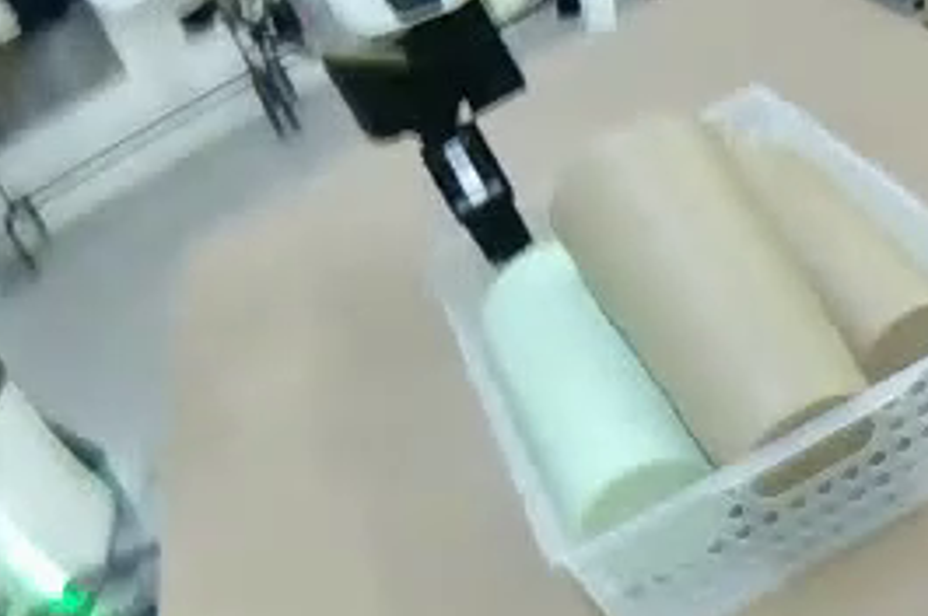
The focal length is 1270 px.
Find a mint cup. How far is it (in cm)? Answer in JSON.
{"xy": [590, 386], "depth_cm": 52.1}
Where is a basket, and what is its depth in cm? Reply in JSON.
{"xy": [810, 523], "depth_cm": 48.7}
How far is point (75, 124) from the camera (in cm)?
385.7
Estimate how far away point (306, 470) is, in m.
0.71
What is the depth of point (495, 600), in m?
0.56
